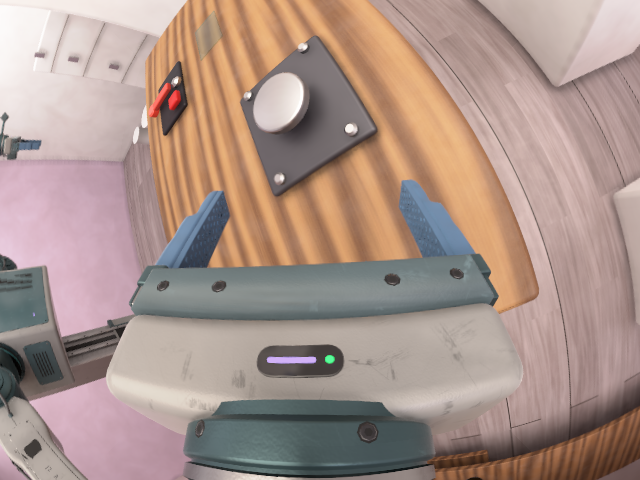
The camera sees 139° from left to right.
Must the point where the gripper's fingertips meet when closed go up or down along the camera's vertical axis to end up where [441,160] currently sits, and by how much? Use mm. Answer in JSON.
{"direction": "up", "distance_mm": 53}

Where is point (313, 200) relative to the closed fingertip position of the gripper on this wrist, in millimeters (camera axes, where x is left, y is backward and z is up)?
(3, -158, 22)

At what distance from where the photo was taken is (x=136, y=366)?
0.050 metres

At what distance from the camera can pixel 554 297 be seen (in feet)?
2.380

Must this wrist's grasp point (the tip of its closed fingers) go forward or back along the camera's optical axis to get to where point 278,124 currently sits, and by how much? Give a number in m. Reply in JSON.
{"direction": "forward", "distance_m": 0.118}

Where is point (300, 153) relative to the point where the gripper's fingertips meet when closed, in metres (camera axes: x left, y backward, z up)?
(0.019, -0.147, 0.079)

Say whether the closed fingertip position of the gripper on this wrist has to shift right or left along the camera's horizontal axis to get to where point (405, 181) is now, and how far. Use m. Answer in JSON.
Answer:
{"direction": "right", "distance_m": 0.057}

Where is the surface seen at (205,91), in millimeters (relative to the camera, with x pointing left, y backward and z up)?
(224, -424, 290)

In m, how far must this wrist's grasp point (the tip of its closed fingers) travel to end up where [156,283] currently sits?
0.108

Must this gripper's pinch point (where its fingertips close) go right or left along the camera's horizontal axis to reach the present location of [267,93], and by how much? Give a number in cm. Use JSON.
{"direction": "left", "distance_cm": 6.0}

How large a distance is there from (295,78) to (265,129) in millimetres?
71

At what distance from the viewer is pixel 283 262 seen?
0.353 meters

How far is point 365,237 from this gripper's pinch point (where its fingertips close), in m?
0.141

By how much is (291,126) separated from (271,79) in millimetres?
74

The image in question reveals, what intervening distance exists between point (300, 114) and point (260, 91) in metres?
0.074

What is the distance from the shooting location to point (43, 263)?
1589mm

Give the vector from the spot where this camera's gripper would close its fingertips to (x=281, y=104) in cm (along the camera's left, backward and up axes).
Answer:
(4.0, -11.3, 13.0)

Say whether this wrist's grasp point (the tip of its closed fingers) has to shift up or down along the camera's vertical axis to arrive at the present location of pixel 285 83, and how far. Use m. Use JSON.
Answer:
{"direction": "up", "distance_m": 0.157}

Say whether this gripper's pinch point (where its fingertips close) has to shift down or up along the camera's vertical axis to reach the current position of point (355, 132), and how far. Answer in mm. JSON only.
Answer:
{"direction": "up", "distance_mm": 88}

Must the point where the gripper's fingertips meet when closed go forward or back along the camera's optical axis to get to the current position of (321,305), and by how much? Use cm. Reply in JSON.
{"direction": "back", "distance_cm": 9.5}
